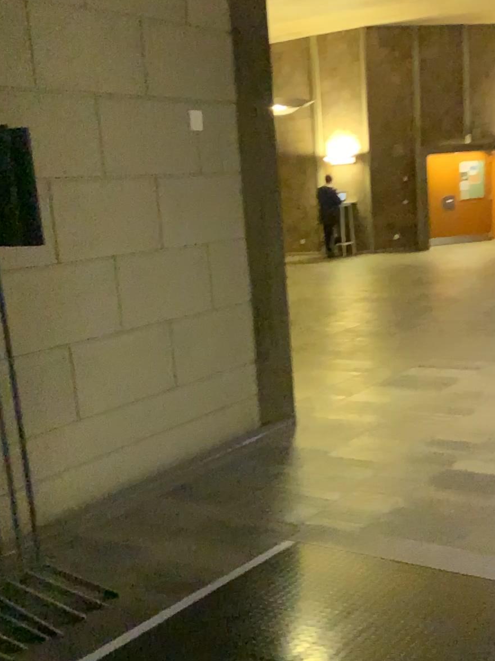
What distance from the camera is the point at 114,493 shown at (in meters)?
4.72

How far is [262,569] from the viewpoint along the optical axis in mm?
3587

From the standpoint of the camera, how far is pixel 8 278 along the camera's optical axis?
162 inches

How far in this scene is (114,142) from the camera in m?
4.77

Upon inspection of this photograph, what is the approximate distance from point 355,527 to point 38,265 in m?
1.93

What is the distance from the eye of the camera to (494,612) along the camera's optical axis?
304 centimetres

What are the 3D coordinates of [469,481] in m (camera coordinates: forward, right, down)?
(4.48, 1.13, 0.76)

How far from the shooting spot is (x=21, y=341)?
4.25 metres

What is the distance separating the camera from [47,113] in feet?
14.3

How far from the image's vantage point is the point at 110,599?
11.4 feet

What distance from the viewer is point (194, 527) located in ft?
13.7

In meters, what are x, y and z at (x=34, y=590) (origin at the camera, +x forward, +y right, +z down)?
(3.53, -0.85, 1.03)

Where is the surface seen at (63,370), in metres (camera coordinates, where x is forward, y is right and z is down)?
(4.48, -0.91, 0.20)
